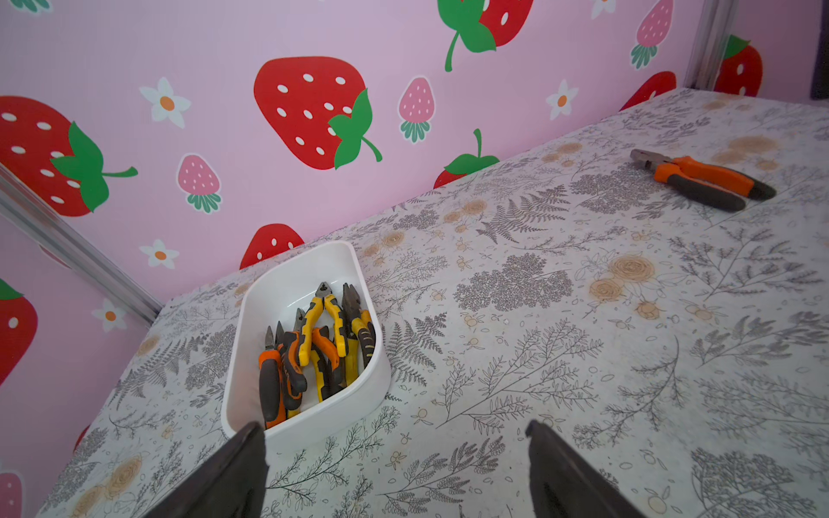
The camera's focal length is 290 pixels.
Prompt: Tell me the sideways offset of the white storage box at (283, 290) relative to the end effector.
Response: Left: 0.176 m

Prompt: Along the approach direction, how far must the gripper still advance to reach the white storage box?
Response: 0.302 m

